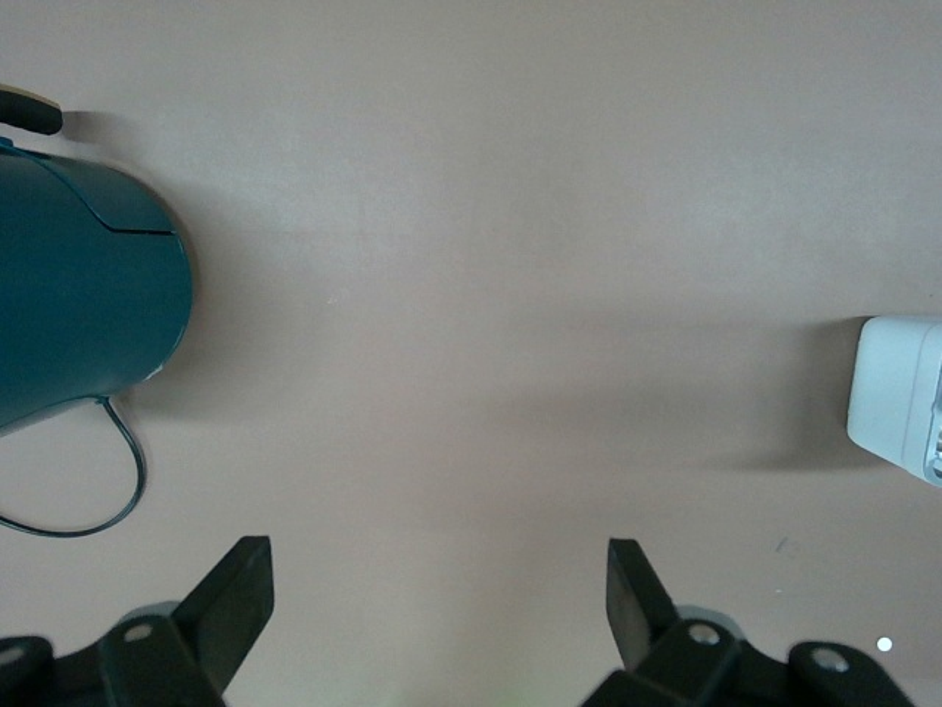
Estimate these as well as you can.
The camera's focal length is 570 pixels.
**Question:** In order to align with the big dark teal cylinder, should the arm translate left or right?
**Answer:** Left

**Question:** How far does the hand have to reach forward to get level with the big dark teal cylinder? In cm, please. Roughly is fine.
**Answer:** 27 centimeters

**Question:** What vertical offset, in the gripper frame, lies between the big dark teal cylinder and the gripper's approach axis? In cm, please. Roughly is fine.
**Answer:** Up 10 centimeters

